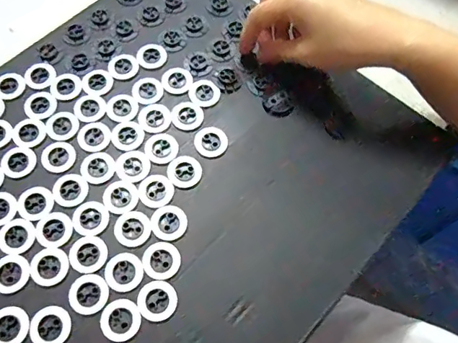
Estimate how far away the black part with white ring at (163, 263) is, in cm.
33.4
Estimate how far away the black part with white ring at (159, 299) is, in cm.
32.3
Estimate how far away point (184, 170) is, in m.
0.36
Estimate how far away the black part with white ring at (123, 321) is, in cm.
31.5
